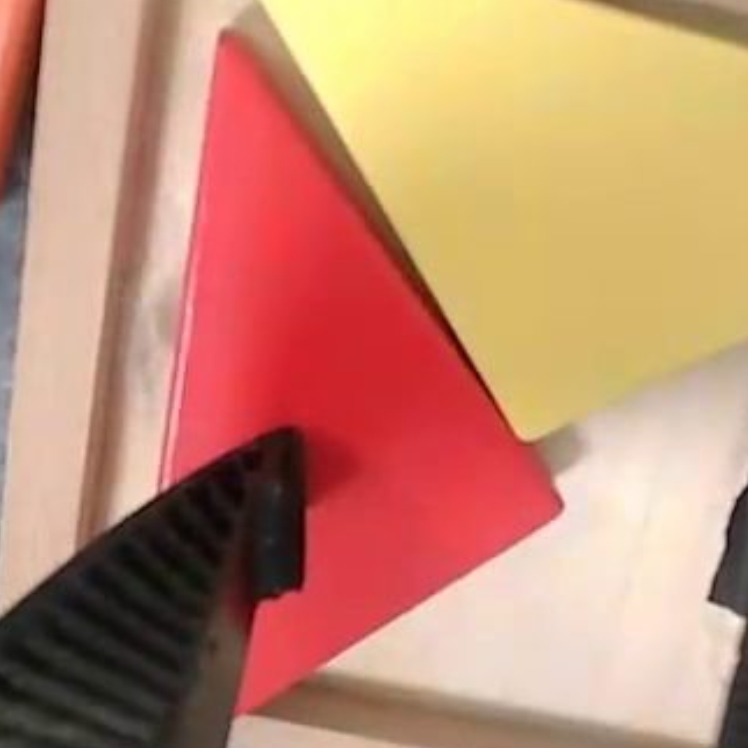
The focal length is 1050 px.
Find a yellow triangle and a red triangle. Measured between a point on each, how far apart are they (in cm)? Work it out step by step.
Yellow triangle: at (621, 193), depth ≈ 11.8 cm
Red triangle: at (305, 333), depth ≈ 12.8 cm
Offset in the image plane ≈ 3.9 cm
Depth offset = 12.8 - 11.8 = 1.0 cm
Total distance = √(offset in the image plane² + depth offset²) = √(3.9² + 1.0²) = 4.0 cm
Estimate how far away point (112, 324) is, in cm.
13.2
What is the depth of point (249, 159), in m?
0.121
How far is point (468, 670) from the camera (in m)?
0.150
